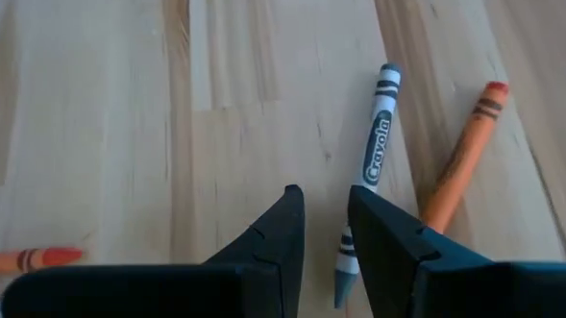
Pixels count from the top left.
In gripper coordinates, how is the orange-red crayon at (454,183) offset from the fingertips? right: 4.3 cm, up: 0.4 cm, forward: 0.4 cm
